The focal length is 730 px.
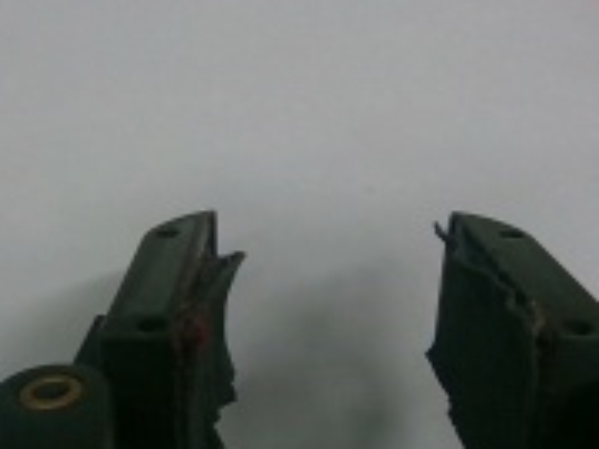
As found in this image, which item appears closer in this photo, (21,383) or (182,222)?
(21,383)

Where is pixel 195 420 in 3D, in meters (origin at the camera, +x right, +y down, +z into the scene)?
(-0.011, 0.021, 0.076)

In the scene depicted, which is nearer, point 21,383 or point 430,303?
point 21,383

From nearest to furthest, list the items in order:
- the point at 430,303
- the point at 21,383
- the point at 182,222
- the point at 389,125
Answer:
1. the point at 21,383
2. the point at 182,222
3. the point at 430,303
4. the point at 389,125

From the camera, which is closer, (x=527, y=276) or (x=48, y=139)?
(x=527, y=276)

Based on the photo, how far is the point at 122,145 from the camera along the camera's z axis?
14.0 cm

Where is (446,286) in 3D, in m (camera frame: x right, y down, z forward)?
(0.019, 0.008, 0.097)

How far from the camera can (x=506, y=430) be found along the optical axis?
7.8 cm

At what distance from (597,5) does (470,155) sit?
59 mm

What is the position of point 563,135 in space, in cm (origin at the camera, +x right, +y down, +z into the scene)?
(5.4, -1.8, 15.3)

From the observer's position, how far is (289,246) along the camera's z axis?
0.434 ft

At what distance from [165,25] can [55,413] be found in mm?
112

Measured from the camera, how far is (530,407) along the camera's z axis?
7.4 cm

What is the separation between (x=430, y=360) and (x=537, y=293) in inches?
1.66

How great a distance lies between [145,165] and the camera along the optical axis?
0.138 meters

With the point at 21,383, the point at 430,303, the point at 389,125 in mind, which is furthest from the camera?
the point at 389,125

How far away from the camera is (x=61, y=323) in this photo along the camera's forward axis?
4.72 inches

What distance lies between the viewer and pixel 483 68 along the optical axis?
16.1 cm

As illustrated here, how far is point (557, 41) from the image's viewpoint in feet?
0.549

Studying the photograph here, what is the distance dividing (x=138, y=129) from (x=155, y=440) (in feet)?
0.272

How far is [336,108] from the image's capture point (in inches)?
5.93

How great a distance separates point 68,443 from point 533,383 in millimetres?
45
